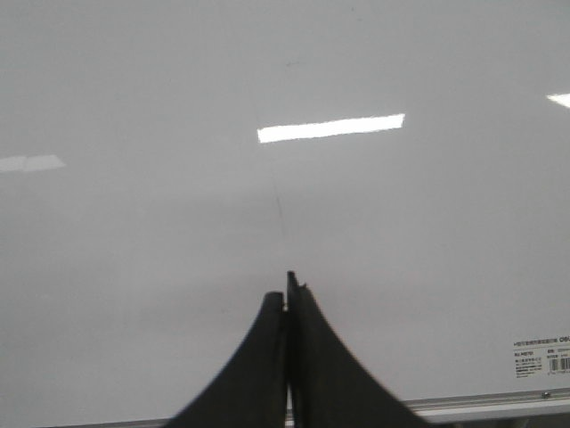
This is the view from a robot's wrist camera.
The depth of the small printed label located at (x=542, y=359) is 326 mm.
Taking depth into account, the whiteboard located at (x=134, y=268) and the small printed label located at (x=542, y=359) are 308 mm apart.
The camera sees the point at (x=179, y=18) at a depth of 298 mm.
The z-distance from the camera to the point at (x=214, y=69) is 301 mm.
